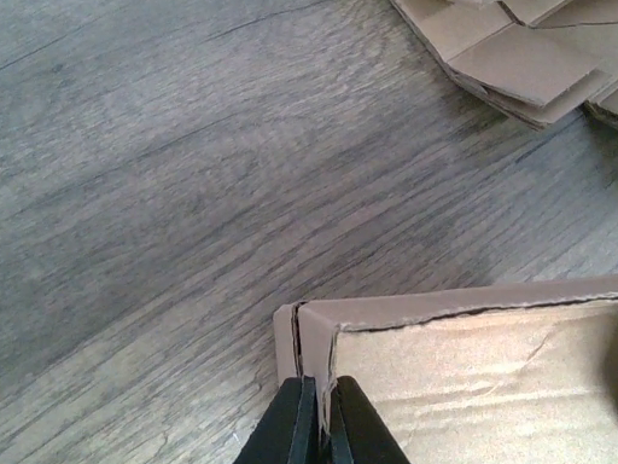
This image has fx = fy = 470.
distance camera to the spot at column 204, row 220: 22.8 centimetres
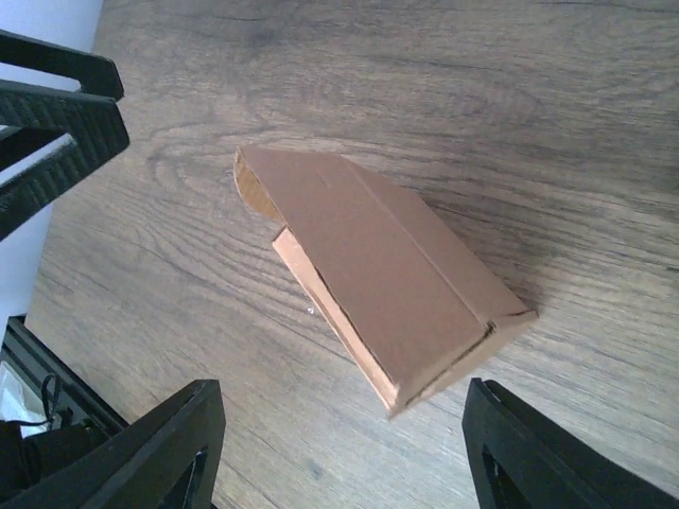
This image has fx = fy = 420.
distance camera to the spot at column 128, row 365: 45.6 centimetres
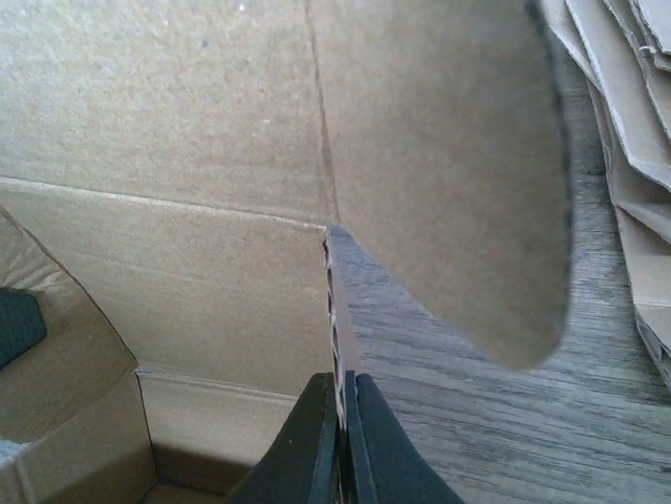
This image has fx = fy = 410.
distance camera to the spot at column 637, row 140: 19.5 centimetres
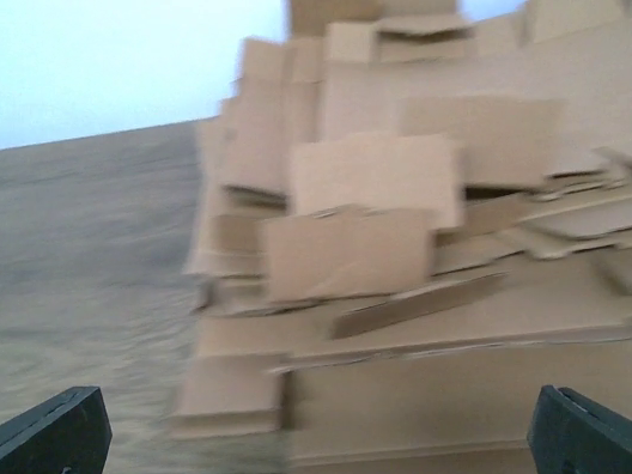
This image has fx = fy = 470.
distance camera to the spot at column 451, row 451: 21.0 centimetres
